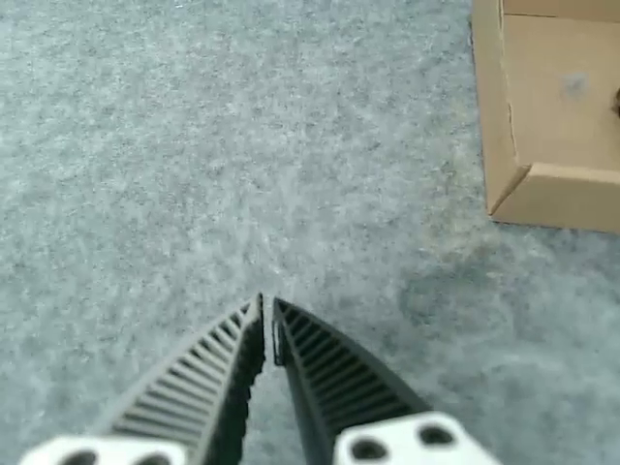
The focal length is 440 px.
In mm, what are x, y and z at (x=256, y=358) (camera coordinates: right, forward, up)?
(-14, 116, -32)

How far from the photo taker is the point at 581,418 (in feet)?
0.513

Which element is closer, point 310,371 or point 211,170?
point 310,371

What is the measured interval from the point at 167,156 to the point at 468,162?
135mm

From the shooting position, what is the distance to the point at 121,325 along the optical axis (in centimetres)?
16.9

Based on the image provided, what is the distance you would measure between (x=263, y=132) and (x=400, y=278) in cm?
9.0

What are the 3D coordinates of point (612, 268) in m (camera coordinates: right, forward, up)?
(0.123, 0.177, -0.013)

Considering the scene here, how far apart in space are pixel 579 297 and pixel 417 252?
0.065 metres

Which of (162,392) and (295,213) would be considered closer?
(162,392)

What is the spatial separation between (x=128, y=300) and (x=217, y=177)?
0.205 feet

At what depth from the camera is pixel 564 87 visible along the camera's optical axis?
0.733 ft

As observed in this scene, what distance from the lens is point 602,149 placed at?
0.208 m

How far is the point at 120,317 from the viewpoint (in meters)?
0.170

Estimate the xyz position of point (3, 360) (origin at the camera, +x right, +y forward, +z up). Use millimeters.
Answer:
(-115, 164, -47)

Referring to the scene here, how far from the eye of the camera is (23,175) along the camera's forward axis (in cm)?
19.6

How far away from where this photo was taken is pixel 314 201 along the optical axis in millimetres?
185

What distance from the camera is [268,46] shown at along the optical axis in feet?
0.725

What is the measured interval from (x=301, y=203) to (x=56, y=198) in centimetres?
10.7

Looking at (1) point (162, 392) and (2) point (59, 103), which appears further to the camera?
(2) point (59, 103)

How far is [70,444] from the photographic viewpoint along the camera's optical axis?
0.232 ft

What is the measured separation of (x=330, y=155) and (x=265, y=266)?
5.8 centimetres
